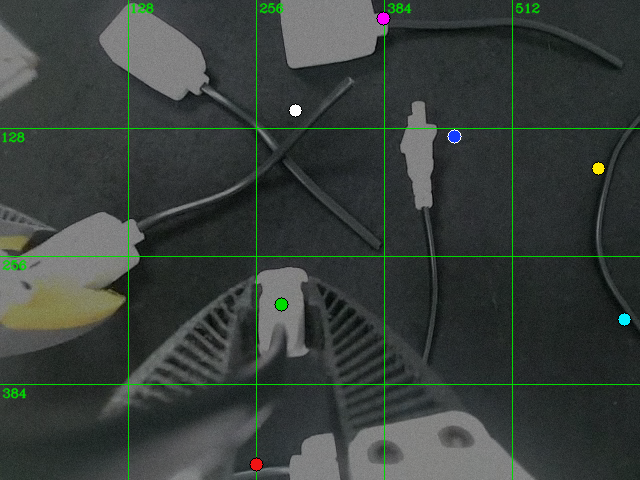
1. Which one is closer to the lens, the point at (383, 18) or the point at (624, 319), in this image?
the point at (624, 319)
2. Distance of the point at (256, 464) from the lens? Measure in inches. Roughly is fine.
8 inches
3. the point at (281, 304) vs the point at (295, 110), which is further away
the point at (295, 110)
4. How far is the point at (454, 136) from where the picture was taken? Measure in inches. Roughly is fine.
9 inches
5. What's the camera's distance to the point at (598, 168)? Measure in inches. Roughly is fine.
9 inches
